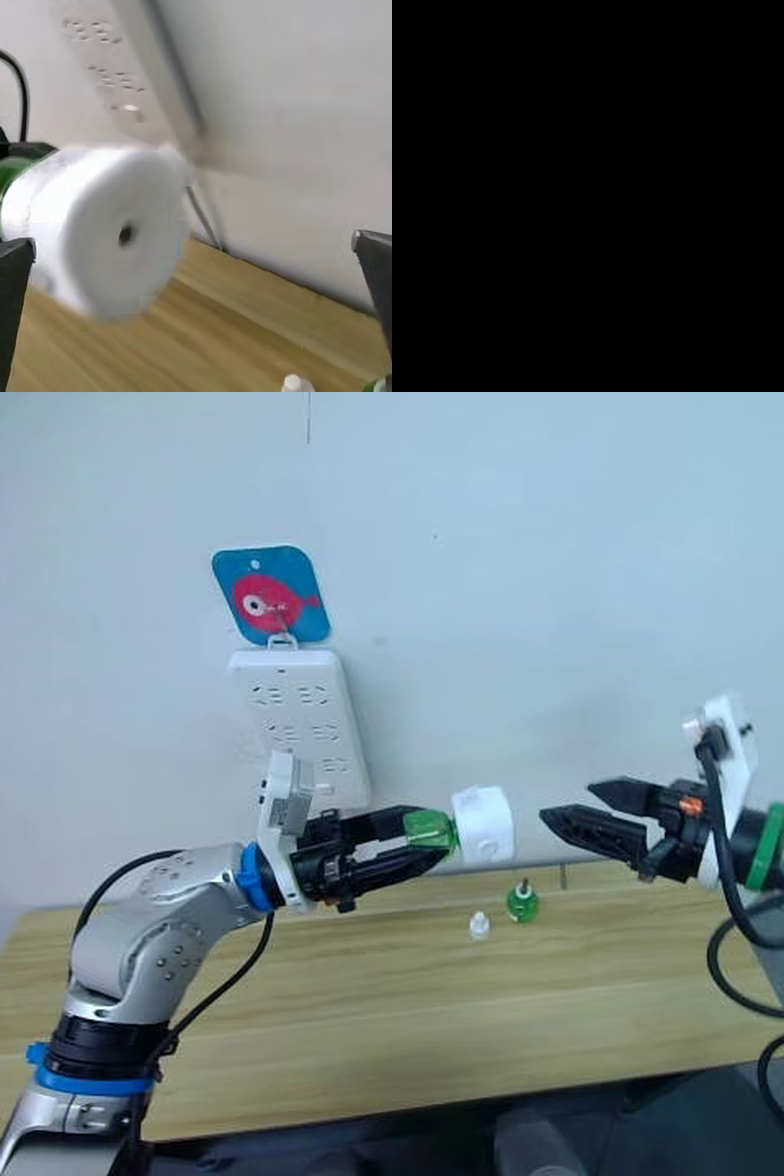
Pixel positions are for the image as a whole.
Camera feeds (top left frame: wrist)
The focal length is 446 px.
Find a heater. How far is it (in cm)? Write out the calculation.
Position in the image: (107, 227)
Edge pixels: (90, 317), (96, 146)
Size in pixels = √((96 - 90)² + (317 - 146)²) = 171 px
Real size ≈ 5.7 cm
Distance = focal length · real size / size in pixels = 446 · 5.7 / 171 = 14.9 cm
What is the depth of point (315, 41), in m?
0.245
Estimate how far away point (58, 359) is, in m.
0.477
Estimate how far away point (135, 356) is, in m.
0.441
